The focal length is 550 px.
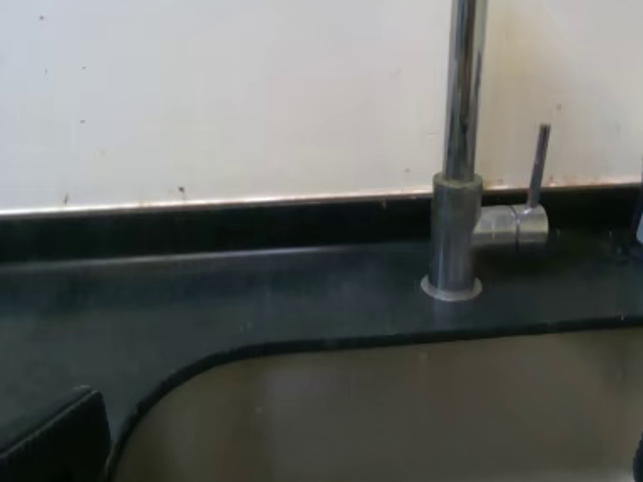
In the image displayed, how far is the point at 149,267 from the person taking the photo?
0.47 metres

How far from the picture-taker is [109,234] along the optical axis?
1.551ft

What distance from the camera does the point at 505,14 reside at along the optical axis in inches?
16.13

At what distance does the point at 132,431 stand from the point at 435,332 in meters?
0.19

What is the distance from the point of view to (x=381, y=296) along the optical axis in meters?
0.41

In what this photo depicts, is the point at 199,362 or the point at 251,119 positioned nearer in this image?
the point at 199,362

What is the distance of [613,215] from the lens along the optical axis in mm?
472

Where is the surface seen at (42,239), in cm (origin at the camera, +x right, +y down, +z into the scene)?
(-22.9, -0.1, 47.5)

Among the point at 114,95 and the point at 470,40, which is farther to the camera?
the point at 114,95

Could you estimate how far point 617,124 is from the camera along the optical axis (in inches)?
17.74

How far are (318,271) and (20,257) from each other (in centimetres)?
25.2

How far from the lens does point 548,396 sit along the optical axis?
38.3 centimetres

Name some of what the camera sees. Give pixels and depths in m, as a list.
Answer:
- chrome faucet (463, 100): 0.349 m
- plain pale wall (174, 49): 0.418 m

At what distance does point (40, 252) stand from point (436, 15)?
0.38 metres

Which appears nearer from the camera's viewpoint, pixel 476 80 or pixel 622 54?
pixel 476 80

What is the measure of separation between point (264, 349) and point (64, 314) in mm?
166

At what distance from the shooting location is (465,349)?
0.37 meters

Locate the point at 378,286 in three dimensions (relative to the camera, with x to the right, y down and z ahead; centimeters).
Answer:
(4.4, 3.4, 41.7)
